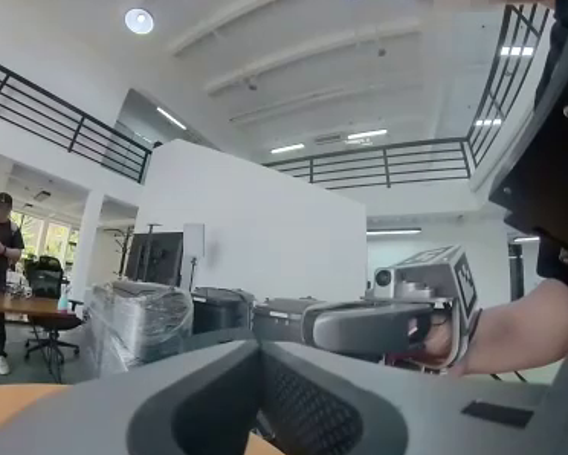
Comparing the surface at (142, 327) with the surface at (344, 115), the nearer to the camera is the surface at (142, 327).
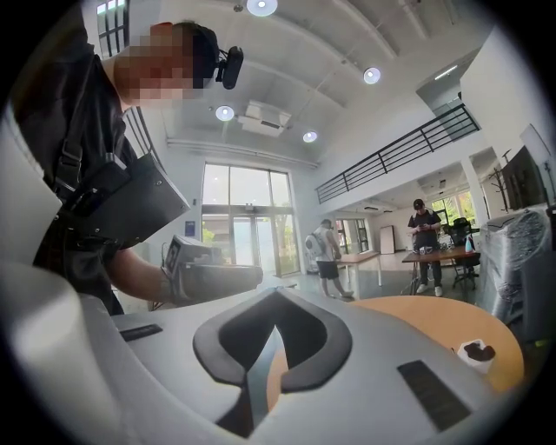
Comparing the surface at (261, 220) with the surface at (220, 229), the nearer to the camera is the surface at (220, 229).
